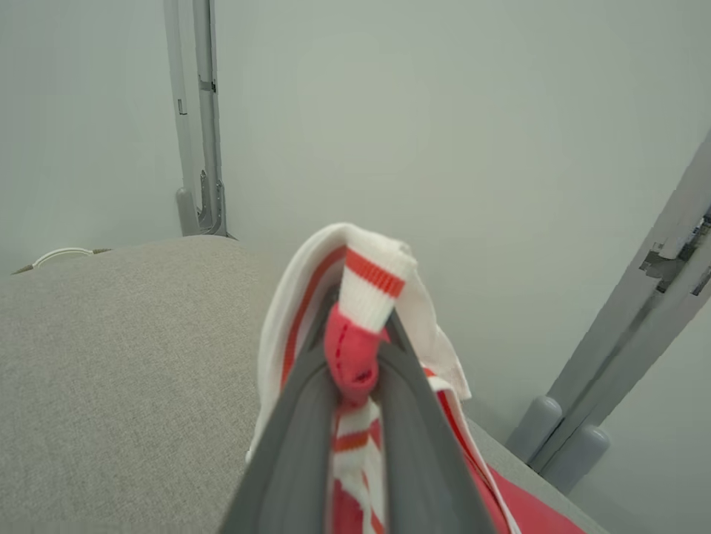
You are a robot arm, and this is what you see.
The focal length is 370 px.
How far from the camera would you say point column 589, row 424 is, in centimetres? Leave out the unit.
51.4
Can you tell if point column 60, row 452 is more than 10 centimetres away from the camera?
yes
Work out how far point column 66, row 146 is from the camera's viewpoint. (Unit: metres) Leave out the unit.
0.716
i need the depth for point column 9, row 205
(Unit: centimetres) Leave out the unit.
68.4
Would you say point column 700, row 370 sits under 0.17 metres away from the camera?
no
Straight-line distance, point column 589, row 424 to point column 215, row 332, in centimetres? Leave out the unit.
51.4
